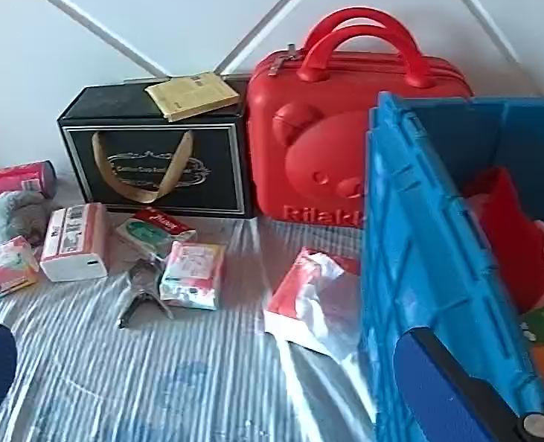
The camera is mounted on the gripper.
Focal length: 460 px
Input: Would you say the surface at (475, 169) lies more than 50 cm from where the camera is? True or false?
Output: false
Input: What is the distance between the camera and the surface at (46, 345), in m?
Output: 0.532
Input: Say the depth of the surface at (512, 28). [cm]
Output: 59.2
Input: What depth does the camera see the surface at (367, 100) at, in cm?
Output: 52.4
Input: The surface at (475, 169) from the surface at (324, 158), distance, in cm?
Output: 21.5
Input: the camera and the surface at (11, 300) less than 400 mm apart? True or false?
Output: false
